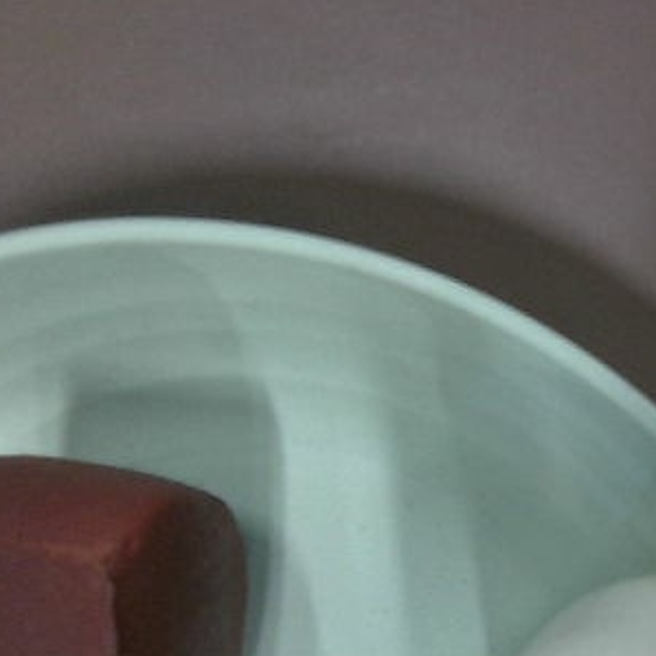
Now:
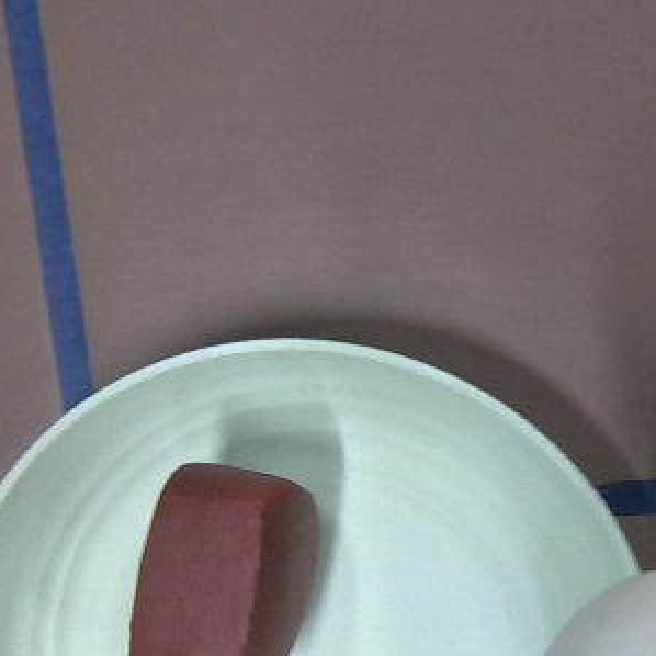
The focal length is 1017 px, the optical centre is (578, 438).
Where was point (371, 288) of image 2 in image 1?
[303, 116]
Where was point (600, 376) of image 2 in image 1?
out of view
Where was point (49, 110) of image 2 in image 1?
out of view
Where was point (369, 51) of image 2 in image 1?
out of view
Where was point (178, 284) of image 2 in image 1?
out of view
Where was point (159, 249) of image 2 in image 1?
out of view
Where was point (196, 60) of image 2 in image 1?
out of view
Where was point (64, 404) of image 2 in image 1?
out of view
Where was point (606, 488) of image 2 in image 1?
out of view
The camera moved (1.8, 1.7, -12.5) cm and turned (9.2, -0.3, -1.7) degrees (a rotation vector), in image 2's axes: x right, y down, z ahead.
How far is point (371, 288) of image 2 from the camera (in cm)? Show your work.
In image 1: (303, 116)
Lens distortion: small
Corrected for the turn = (303, 116) rotated by (-9.2, 0.3, 1.7) degrees = (326, 281)
Disparity in x = 326 - 371 = -45 px
Pixels from centre = 326 - 578 = -252 px
Depth = (focal length × move right - pixels from centre × move ahead) / disparity = (1017 × 1.8 - (-252) × (-12.5)) / (-45) = (1830.6 - 3150) / (-45) = -1319.4 / (-45) = 29.3 cm
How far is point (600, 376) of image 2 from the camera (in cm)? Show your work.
In image 1: out of view, so can't triangulate
Estimated depth ≈ 28.6 cm
